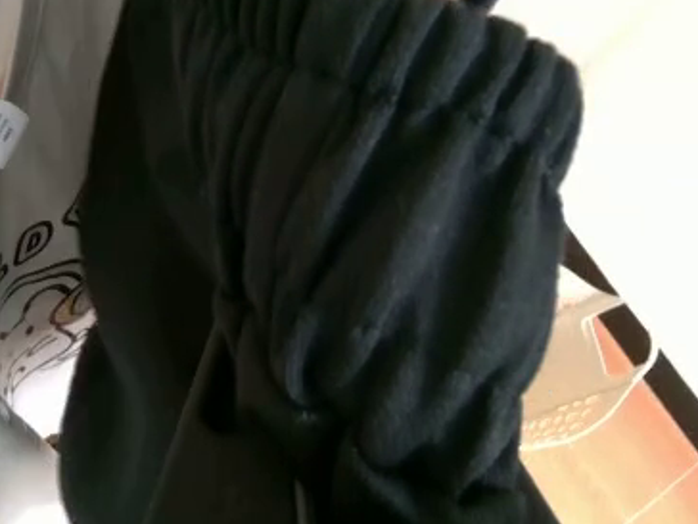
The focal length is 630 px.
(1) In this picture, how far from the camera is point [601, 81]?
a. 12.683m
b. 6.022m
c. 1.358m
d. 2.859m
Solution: c
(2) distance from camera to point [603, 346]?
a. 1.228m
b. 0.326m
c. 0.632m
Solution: a
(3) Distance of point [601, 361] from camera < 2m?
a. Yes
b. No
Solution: a
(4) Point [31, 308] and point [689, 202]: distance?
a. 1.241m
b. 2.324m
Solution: a
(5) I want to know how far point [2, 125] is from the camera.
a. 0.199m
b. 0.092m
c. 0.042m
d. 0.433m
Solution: a
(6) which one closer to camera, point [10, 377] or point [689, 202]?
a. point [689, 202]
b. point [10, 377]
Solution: b
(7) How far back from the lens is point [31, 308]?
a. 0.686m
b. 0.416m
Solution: b
